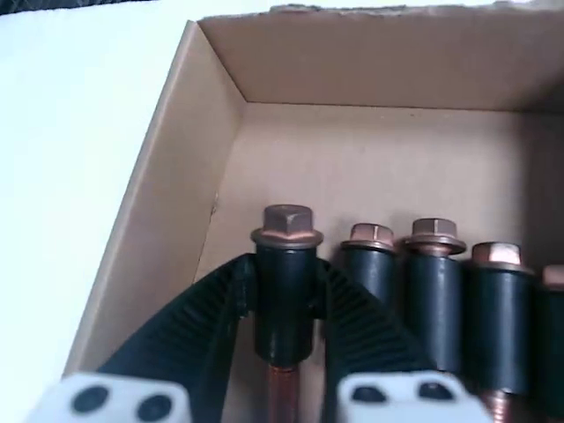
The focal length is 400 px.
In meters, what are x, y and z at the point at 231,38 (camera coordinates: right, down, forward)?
(-0.023, -0.069, 0.159)

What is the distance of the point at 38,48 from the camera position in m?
0.263

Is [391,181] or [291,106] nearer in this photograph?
[391,181]

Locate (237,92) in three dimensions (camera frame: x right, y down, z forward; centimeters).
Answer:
(-2.5, -5.7, 18.9)

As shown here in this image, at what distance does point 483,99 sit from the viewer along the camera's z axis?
0.536ft

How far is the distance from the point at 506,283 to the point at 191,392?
0.099m

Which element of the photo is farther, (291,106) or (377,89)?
(291,106)

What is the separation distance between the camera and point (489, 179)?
0.155 metres

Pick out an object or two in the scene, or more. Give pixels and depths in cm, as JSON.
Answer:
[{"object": "cardboard box", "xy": [175, 203], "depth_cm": 15.3}, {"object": "black sleeve", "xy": [284, 307], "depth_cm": 12.3}, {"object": "copper-coloured bolt", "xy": [285, 225], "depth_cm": 12.3}]

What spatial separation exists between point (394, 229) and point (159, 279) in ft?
0.301

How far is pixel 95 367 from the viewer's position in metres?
0.121

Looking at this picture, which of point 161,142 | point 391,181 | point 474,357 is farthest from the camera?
point 391,181

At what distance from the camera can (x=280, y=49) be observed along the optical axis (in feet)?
0.525

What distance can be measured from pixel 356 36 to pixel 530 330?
0.114 m

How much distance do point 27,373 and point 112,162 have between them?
0.106m

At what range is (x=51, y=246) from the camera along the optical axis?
0.198 metres

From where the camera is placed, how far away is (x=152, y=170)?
5.44 inches

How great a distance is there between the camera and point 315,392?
13.8cm
